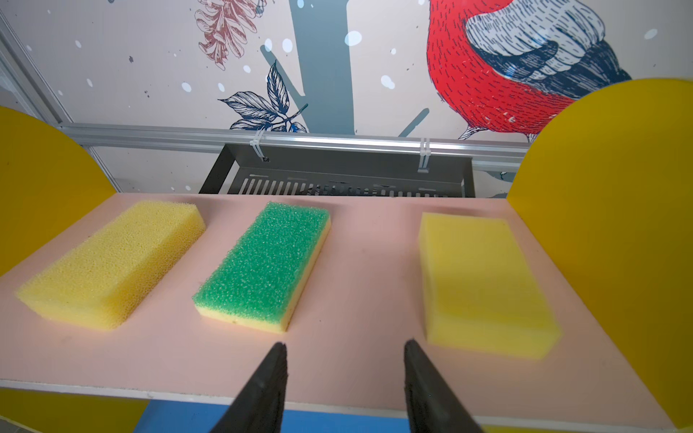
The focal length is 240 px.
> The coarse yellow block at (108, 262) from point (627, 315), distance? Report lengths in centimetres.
I'd say 36.7 cm.
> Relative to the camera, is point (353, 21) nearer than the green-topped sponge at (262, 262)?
No
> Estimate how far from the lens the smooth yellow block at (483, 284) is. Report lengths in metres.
That's 0.162 m.
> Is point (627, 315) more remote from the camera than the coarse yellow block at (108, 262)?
No
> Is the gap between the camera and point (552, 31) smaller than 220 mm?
No
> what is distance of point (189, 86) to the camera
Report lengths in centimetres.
Roughly 44.3 cm from the viewpoint.
